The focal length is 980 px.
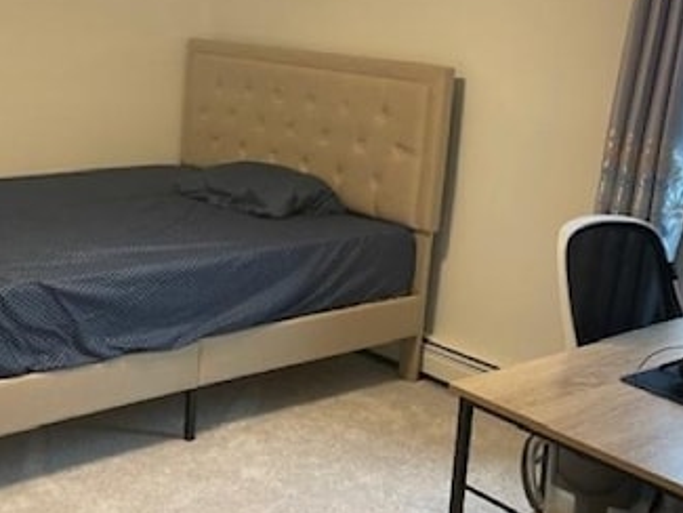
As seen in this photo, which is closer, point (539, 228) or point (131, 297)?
point (131, 297)

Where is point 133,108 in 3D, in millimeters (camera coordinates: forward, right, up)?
(4633, -1003, 714)

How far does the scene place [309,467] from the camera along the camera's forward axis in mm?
3220

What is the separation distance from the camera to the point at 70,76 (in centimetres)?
436

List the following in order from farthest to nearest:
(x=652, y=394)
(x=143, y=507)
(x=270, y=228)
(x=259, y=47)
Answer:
1. (x=259, y=47)
2. (x=270, y=228)
3. (x=143, y=507)
4. (x=652, y=394)

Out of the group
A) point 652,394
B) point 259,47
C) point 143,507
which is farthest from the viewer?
point 259,47

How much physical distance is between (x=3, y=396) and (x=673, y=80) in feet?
7.22

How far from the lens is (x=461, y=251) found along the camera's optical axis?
13.0 feet

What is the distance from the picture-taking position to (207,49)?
462cm

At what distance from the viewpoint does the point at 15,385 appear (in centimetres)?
278

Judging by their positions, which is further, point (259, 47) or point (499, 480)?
point (259, 47)

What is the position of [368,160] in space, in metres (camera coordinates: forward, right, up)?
(3.96, 0.11, 0.39)

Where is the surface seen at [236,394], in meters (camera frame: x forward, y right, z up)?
(3.78, -0.40, -0.52)

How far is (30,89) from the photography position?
13.9ft

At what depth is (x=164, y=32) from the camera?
4.66m

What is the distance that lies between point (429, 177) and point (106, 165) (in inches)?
65.7

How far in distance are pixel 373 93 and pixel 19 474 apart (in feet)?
6.39

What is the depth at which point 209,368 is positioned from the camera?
10.8 ft

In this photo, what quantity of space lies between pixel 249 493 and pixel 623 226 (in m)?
1.35

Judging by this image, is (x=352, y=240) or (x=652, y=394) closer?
(x=652, y=394)

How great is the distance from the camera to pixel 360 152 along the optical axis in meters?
3.99

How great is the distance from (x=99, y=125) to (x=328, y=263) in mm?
1575

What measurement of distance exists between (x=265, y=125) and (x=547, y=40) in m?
1.36
